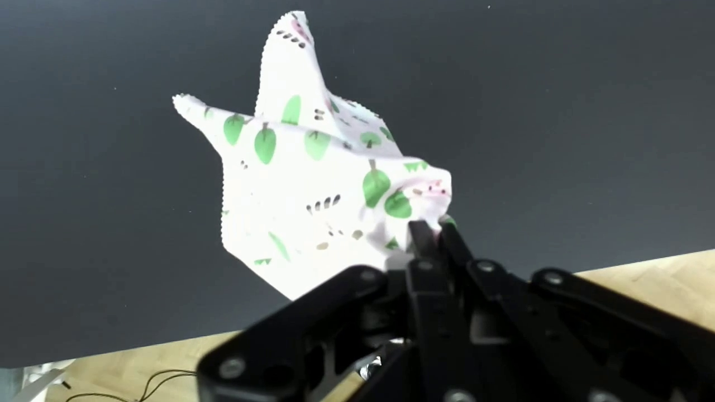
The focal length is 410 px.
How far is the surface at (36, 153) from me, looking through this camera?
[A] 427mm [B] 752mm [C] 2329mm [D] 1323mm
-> [A] 427mm
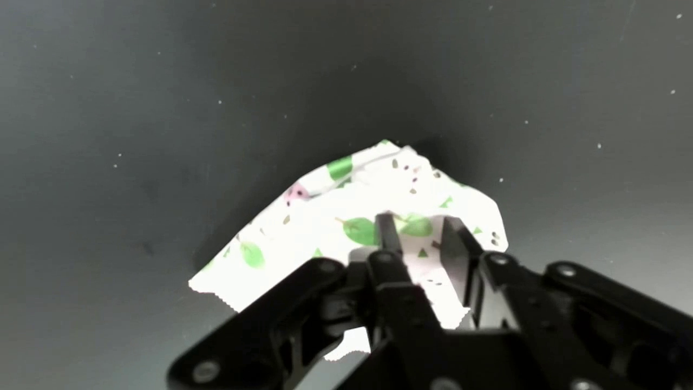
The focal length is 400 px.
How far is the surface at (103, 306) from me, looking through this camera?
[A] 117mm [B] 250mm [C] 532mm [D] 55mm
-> [B] 250mm
